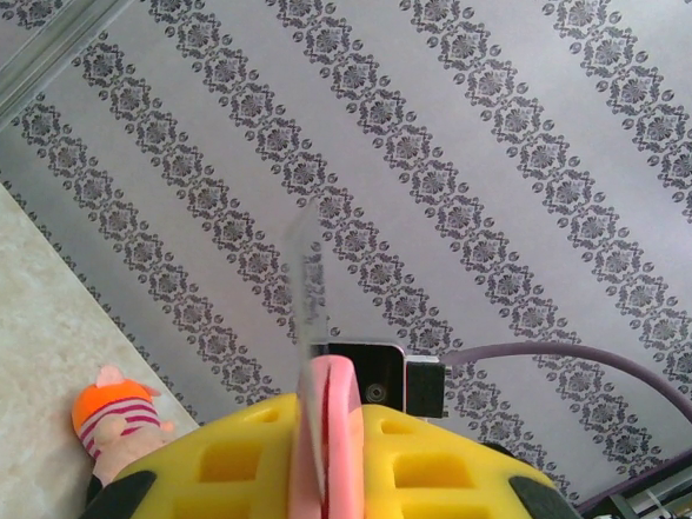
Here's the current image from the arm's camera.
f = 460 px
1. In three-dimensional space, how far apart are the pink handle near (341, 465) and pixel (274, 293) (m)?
0.635
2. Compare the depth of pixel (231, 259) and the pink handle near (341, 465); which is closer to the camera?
pink handle near (341, 465)
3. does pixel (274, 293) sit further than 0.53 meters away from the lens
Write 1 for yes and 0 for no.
1
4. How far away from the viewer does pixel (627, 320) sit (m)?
0.656
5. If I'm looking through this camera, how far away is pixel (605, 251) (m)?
0.640
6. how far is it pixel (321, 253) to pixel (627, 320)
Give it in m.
0.438
